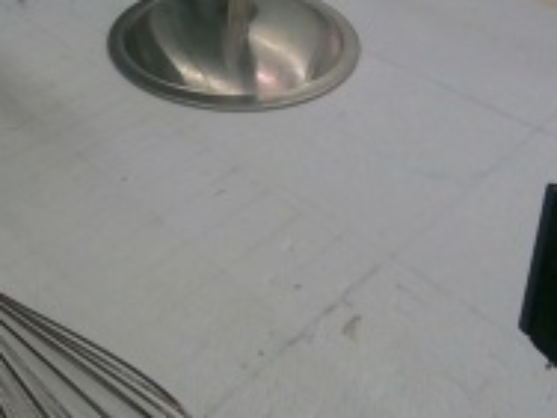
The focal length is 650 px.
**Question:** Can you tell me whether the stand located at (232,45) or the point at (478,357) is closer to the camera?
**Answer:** The point at (478,357)

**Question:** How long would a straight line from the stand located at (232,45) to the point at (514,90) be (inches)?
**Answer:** 6.0 in

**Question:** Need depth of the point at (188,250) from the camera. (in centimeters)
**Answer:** 26.2 cm

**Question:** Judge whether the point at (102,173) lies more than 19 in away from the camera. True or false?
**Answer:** False

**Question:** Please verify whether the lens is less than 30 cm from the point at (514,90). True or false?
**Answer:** False

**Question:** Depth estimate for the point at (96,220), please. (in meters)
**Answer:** 0.268 m

